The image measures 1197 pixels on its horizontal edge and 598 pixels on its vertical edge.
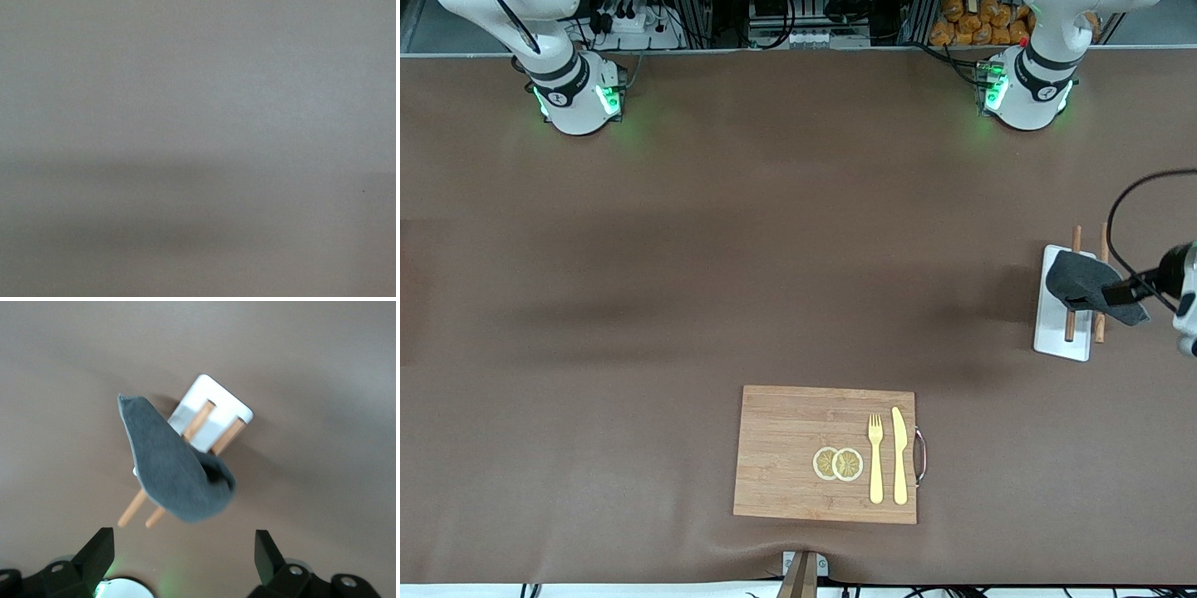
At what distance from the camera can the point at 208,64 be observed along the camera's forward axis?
547 mm

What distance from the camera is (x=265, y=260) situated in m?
0.553

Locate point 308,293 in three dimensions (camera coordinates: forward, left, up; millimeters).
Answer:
(550, -159, -208)

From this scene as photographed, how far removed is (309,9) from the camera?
0.533m

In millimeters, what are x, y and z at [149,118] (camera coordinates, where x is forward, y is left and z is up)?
(556, 63, 39)

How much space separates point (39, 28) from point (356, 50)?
41.2 centimetres

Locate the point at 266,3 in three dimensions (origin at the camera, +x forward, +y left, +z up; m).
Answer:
(0.537, -0.090, 0.188)

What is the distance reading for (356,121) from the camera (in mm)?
535

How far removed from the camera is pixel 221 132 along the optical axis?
1.804 ft

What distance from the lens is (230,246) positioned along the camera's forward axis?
55.6 cm

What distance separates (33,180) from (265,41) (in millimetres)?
362

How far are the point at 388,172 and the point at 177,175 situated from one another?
0.959 ft

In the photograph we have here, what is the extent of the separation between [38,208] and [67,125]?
0.122 metres

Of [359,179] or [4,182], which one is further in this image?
[4,182]

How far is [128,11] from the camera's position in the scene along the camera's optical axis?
551 millimetres

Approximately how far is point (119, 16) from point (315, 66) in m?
0.263

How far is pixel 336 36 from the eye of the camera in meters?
0.532

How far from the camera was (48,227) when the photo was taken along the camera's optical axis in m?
0.574

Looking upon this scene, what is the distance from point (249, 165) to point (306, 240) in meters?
0.134

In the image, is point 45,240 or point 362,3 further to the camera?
point 45,240

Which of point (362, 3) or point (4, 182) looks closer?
point (362, 3)
